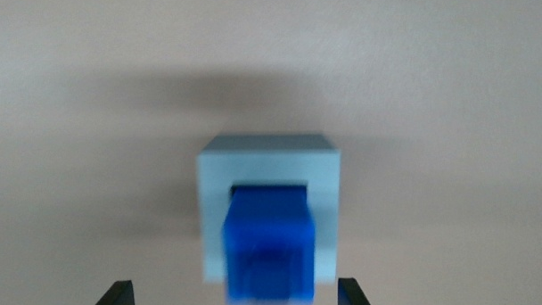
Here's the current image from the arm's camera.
Determine whether the gripper is lined up with the small bright blue plastic block seen at (269, 224) to a tolerance of 2 inches.
Answer:
Yep.
Give the depth of the small bright blue plastic block seen at (269, 224) relative to the camera. Round it. Reply in plain English.
Answer:
The depth is 7 inches.
